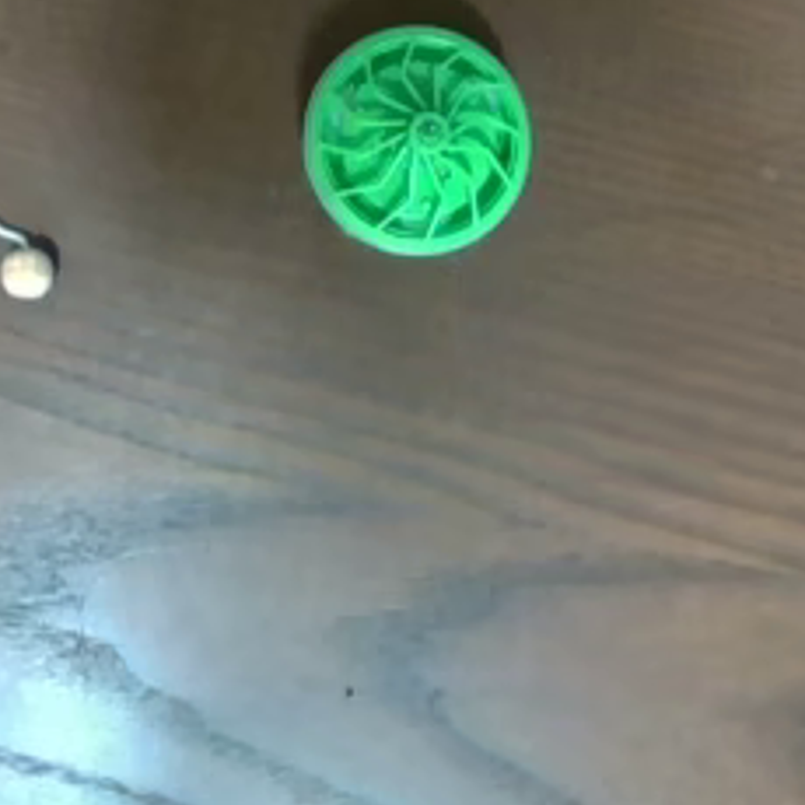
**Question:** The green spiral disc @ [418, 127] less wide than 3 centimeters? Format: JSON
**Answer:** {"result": false}

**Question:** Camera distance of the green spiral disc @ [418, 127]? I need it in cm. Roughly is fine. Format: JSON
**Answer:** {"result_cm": 25}

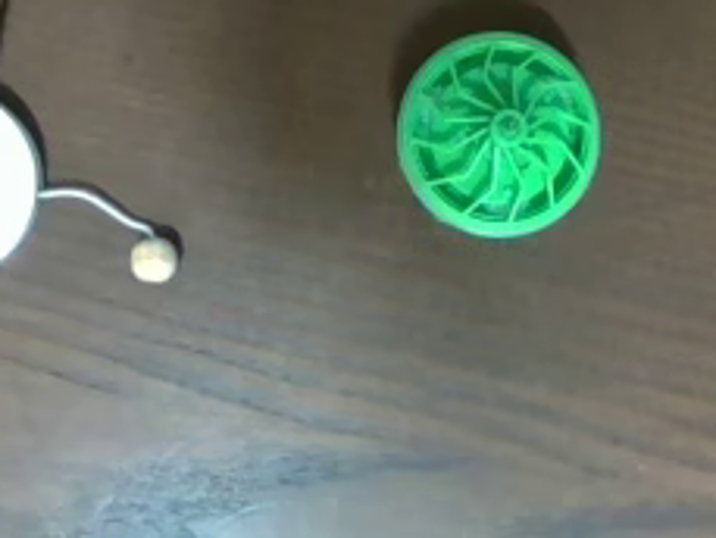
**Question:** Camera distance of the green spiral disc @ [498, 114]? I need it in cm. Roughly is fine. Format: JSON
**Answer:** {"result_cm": 25}

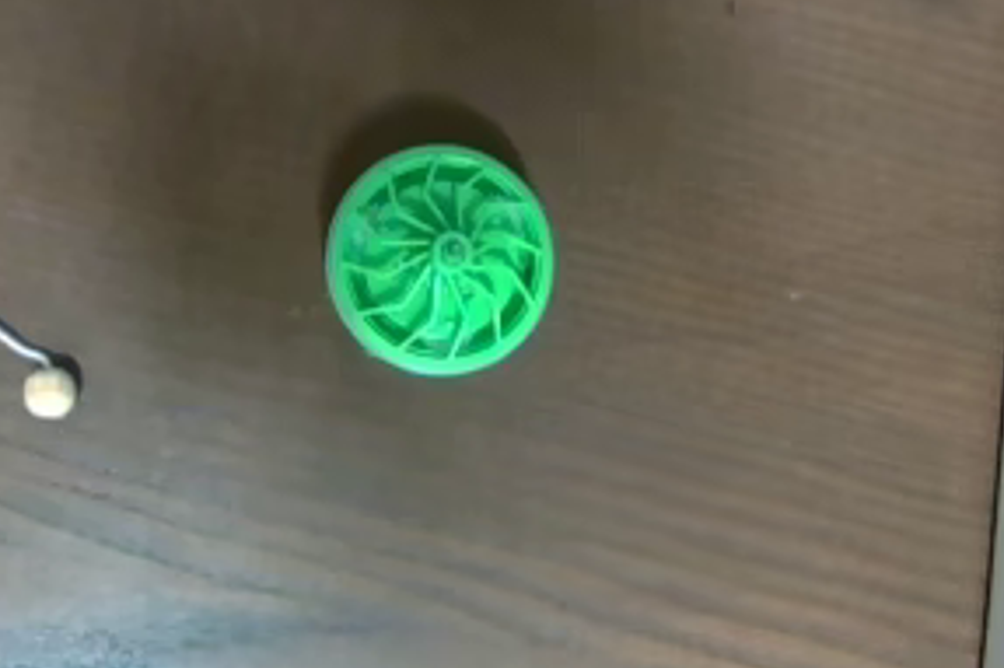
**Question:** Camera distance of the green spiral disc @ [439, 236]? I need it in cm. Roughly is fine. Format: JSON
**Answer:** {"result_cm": 25}

